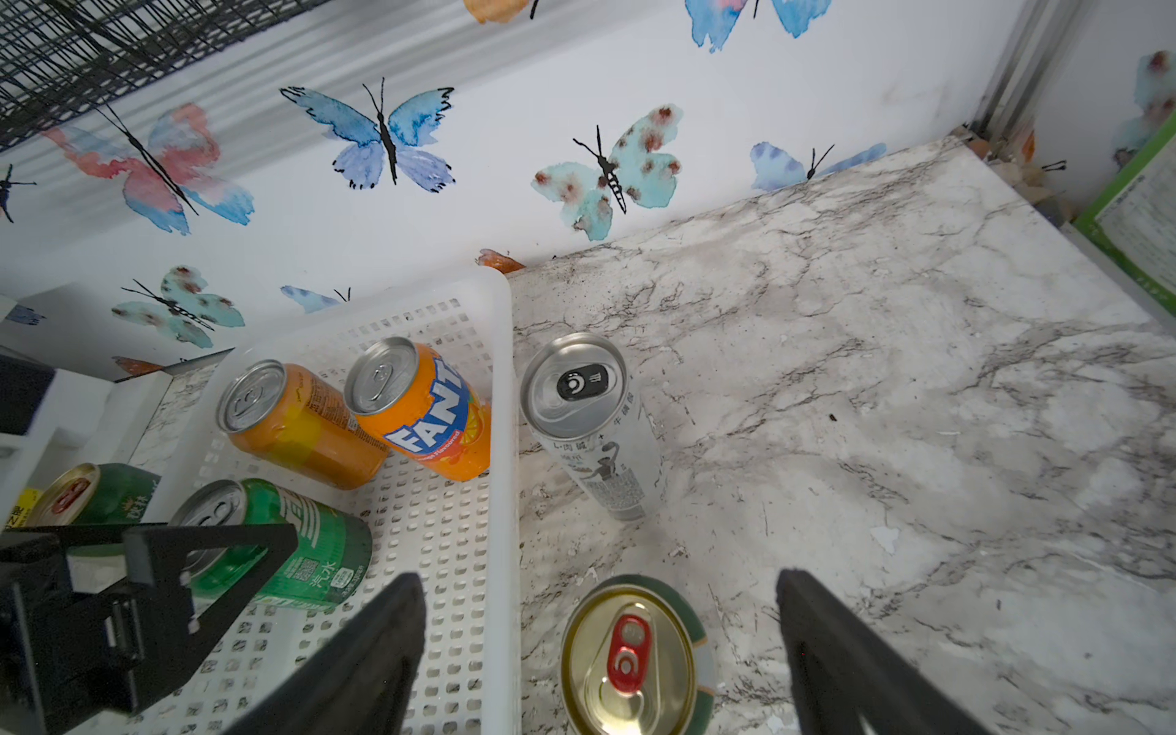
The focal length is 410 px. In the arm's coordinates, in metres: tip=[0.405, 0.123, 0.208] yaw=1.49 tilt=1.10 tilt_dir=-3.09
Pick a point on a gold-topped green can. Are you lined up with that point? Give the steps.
Gold-topped green can: pixel (629, 655)
Going straight down, the gripper lands at: (648, 633)
Offset right in the picture ≈ -0.007 m
Offset up in the picture ≈ -0.007 m
Picture right, in the arm's axes = (cos(yaw), sin(yaw)) = (cos(1.49), sin(1.49)) = (0.081, 0.997)
Picture up, in the arm's axes = (-sin(yaw), cos(yaw)) = (-0.997, 0.081)
Move = offset right * picture right + offset up * picture up = -0.007 * (0.081, 0.997) + (-0.007) * (-0.997, 0.081) = (0.006, -0.008) m
New position = tip + move = (0.405, 0.123) + (0.006, -0.008) = (0.411, 0.115) m
Length of the move = sqrt(0.006^2 + (-0.008)^2) = 0.010 m
Lined up (within 0.02 m)? 0.010 < 0.02, so yes
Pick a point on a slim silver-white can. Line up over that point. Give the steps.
Slim silver-white can: pixel (591, 420)
Going straight down, the gripper lands at: (648, 633)
Offset right in the picture ≈ -0.015 m
Offset up in the picture ≈ 0.074 m
Picture right, in the arm's axes = (cos(yaw), sin(yaw)) = (cos(1.49), sin(1.49)) = (0.081, 0.997)
Picture up, in the arm's axes = (-sin(yaw), cos(yaw)) = (-0.997, 0.081)
Move = offset right * picture right + offset up * picture up = -0.015 * (0.081, 0.997) + 0.074 * (-0.997, 0.081) = (-0.075, -0.009) m
New position = tip + move = (0.405, 0.123) + (-0.075, -0.009) = (0.330, 0.114) m
Length of the move = sqrt((-0.075)^2 + (-0.009)^2) = 0.076 m
Lined up already (within 0.02 m)? 0.076 >= 0.02, so no
